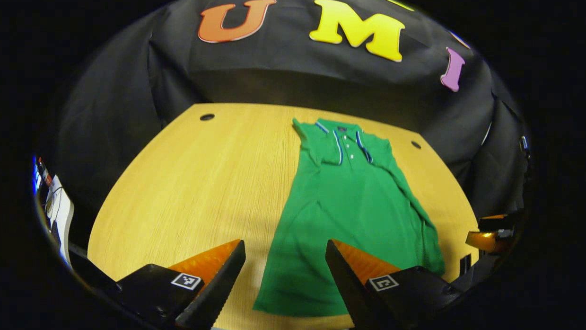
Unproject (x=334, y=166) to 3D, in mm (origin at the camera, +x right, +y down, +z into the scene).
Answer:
(96, 5, 343)

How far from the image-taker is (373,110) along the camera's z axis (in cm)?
53.4

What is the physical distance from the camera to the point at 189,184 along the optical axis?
26.1 cm

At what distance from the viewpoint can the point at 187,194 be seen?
244 millimetres

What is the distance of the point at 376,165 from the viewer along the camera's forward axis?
0.360m

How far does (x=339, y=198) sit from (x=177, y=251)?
0.329 m

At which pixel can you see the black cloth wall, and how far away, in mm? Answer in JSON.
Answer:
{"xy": [289, 75], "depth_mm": 438}

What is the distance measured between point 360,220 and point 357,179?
0.110m

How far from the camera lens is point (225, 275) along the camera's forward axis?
0.069 m

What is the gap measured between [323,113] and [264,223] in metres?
0.489

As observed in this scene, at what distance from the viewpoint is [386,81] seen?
409mm

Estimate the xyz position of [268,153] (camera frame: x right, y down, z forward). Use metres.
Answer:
(-0.057, -0.031, 0.357)

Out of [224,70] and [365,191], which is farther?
[224,70]

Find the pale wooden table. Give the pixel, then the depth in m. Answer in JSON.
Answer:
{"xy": [185, 183], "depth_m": 0.259}

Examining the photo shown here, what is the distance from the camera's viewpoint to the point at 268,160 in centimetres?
33.9

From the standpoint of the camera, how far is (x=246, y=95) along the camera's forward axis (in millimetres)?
504

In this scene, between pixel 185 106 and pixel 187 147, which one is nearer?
pixel 187 147

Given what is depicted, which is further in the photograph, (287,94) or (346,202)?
(287,94)

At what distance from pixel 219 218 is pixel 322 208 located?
0.187 m
